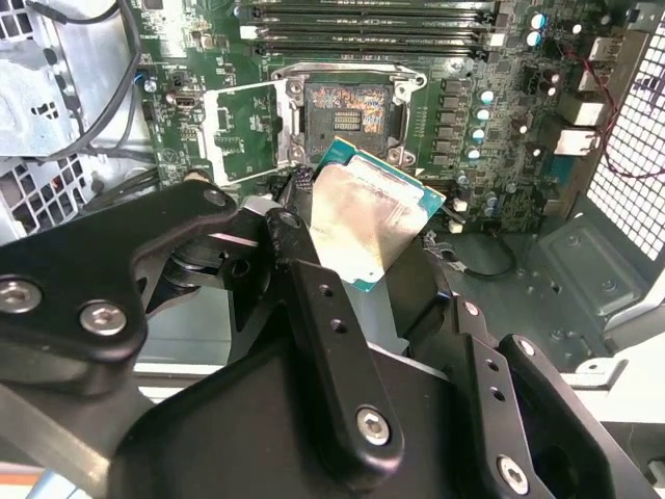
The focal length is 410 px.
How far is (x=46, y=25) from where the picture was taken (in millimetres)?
267

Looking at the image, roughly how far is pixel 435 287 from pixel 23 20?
11.88 inches

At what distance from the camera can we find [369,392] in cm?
6.7

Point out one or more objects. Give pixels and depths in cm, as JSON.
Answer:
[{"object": "cpu cover", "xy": [241, 129], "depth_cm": 29.4}]

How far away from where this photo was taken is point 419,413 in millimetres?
78

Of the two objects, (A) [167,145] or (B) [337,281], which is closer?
(B) [337,281]

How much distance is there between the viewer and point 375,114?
0.282m

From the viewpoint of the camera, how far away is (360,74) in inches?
10.63

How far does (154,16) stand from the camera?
9.98 inches

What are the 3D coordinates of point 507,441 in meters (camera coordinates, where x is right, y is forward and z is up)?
(0.031, 0.072, -0.034)

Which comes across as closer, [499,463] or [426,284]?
[499,463]

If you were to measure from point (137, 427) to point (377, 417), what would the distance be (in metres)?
0.035

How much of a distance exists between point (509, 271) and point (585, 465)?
23.1cm

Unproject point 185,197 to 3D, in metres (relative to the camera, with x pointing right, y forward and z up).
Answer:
(-0.034, 0.097, 0.012)

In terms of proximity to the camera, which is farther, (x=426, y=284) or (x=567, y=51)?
(x=567, y=51)

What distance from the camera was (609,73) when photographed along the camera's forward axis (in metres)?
0.252

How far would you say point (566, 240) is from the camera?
26.9cm
